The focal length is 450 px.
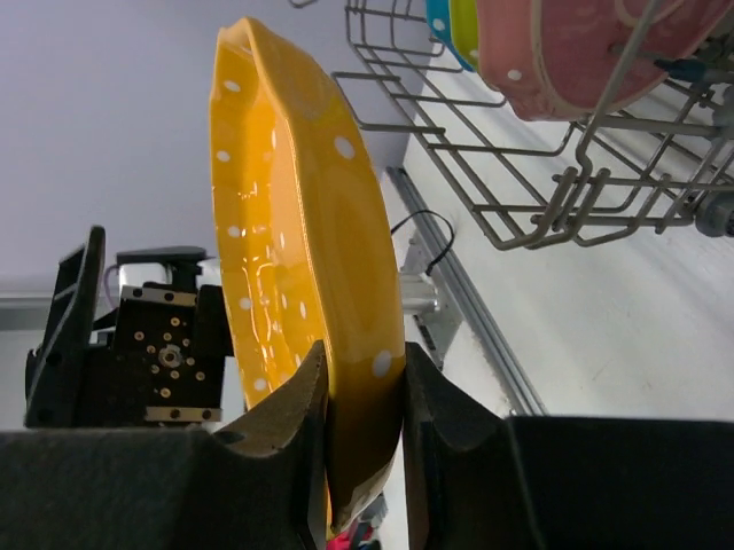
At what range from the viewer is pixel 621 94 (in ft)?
0.777

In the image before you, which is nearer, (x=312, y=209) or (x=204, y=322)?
(x=312, y=209)

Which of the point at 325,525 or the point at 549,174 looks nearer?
the point at 325,525

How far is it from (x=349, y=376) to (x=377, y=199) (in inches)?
1.76

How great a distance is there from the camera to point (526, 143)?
476mm

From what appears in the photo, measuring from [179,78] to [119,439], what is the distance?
2.437 ft

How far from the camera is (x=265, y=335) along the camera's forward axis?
0.845 feet

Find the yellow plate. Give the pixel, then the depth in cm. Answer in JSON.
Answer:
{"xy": [287, 206], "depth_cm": 22.5}

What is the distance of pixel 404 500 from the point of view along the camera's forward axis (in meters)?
0.812

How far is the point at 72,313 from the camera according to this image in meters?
0.242

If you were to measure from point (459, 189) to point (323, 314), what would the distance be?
0.221 m

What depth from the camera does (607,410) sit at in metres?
0.376

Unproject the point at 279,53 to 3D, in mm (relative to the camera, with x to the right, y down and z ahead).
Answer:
(-25, -61, 122)

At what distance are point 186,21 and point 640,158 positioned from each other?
597 mm

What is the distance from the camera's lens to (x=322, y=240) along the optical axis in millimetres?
105

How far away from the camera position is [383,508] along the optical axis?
916 millimetres

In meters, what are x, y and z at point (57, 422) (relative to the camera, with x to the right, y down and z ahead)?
(-0.173, 0.079, 0.245)

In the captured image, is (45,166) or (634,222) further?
(45,166)
